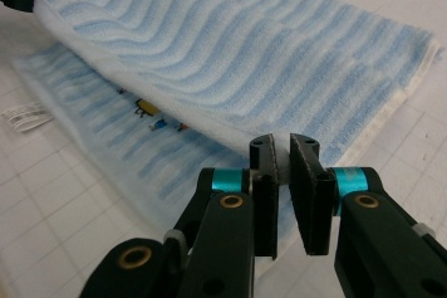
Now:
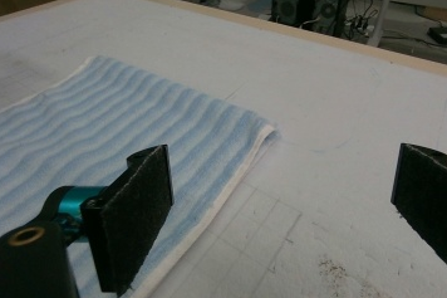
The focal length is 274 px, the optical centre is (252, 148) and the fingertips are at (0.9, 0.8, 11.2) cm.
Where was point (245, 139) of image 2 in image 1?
[409, 52]
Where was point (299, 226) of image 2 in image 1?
out of view
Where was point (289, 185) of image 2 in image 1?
out of view
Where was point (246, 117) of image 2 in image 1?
[407, 31]
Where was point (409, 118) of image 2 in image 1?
out of view
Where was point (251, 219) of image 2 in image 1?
[425, 142]
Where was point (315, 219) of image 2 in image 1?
out of view
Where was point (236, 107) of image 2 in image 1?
[392, 20]
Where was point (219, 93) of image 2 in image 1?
[365, 5]
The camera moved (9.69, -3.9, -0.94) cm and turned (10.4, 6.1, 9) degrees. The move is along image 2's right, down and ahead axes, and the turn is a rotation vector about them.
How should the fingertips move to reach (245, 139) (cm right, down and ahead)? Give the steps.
Match in image 1: (409, 52)
Lens distortion: small
With the camera's turn undone = (409, 52) rotated by (-10.4, -6.1, -9) degrees = (355, 90)
Parallax in x = 355 - 245 = 110 px
Pixels from centre = 355 - 252 = 103 px
Depth = (focal length * move right - pixels from centre * move ahead) / parallax = (274 * 9.69 - 103 * (-0.94)) / 110 = (2655.06 - (-96.82)) / 110 = 2751.88 / 110 = 25.0 cm
Right of the camera = (x - centre x) * depth / focal length = (245 - 252) * 25.0 / 274 = -0.6 cm
Down from the camera = (y - centre y) * depth / focal length = (139 - 148) * 25.0 / 274 = -0.8 cm
Offset = (right, down, depth) - fingertips = (-0.6, -0.8, 25.0) - (0.9, 0.8, 11.2) = (-1.5, -1.6, 13.8) cm
Between the fingers? no
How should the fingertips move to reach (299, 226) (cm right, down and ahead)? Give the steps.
Match in image 1: out of view, so can't triangulate
Depth by eye ≈ 19.4 cm
Right of the camera = (x - centre x) * depth / focal length = (299 - 252) * 19.4 / 274 = 3.3 cm
Down from the camera = (y - centre y) * depth / focal length = (226 - 148) * 19.4 / 274 = 5.5 cm
Offset = (right, down, depth) - fingertips = (3.3, 5.5, 19.4) - (0.9, 0.8, 11.2) = (2.4, 4.7, 8.2) cm
Between the fingers? no
